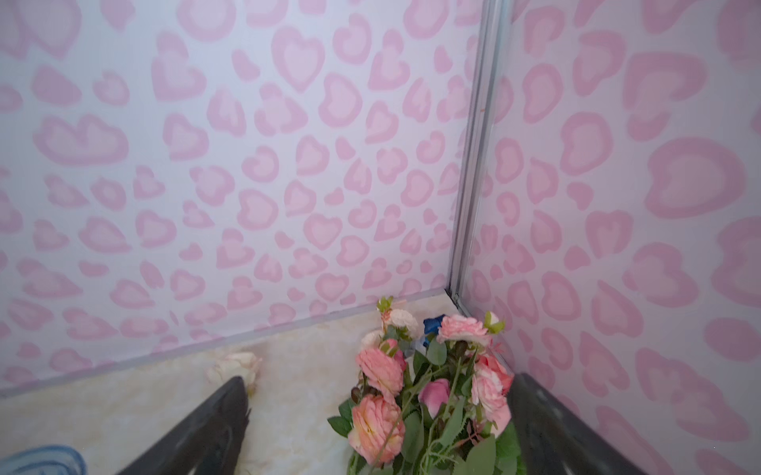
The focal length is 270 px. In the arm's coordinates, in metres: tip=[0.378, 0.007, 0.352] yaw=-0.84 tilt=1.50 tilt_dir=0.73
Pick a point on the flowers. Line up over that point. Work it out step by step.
Flowers: pixel (383, 371)
Spot straight below the gripper: below the image
Offset right in the image ≈ 0.002 m
Offset up in the image ≈ 0.171 m
Image right, in the arm's axes = (cos(yaw), sin(yaw)) = (cos(-0.84), sin(-0.84)) = (0.667, -0.745)
Image up, in the arm's axes = (-sin(yaw), cos(yaw)) = (0.745, 0.667)
Move = offset right × image right + offset up × image up = 0.002 × (0.667, -0.745) + 0.171 × (0.745, 0.667) = (0.129, 0.113) m
Goal = tip + move = (0.378, 0.007) + (0.129, 0.113) = (0.507, 0.120) m
Length of the move = √(0.129² + 0.113²) = 0.171 m
Lined up to begin with (within 0.02 m)? 0.171 ≥ 0.02, so no
